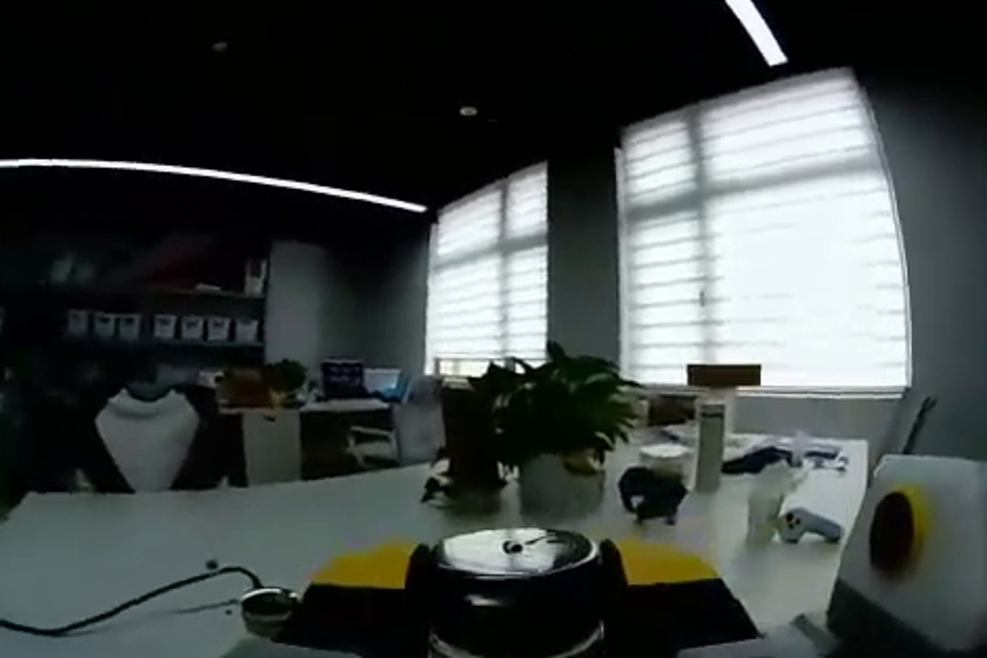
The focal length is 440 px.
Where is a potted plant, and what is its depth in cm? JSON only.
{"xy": [562, 411], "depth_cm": 92.8}
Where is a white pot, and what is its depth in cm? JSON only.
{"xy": [554, 491], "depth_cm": 90.0}
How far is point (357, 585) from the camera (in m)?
0.08
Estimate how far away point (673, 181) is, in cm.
243.8
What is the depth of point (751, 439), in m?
1.54
